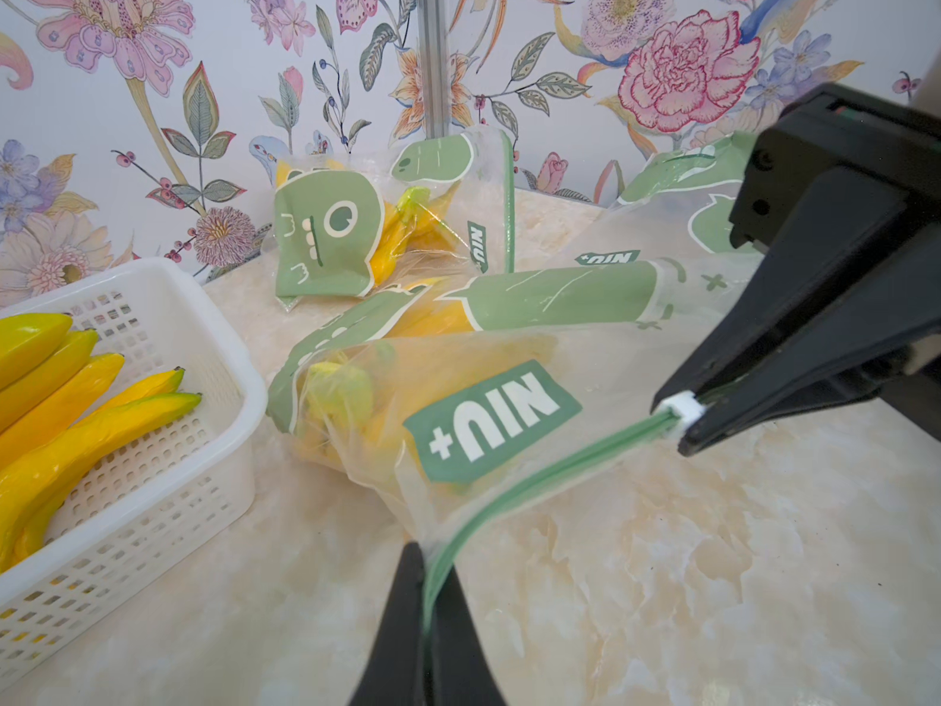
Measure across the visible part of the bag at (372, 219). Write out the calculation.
Real span: about 28.7 cm
Edge pixels: (275, 236), (513, 195)
Span in the image = sqrt((513 - 275)^2 + (236 - 195)^2) = 242 px
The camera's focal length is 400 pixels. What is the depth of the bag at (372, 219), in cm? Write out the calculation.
Distance from the camera = focal length * real span / span in the image = 400 * 28.7 / 242 = 47.4 cm
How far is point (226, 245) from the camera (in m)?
0.58
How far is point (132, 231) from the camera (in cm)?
48.3
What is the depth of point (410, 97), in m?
0.75
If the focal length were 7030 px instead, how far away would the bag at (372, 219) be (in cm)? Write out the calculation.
Distance from the camera = focal length * real span / span in the image = 7030 * 28.7 / 242 = 833.7 cm
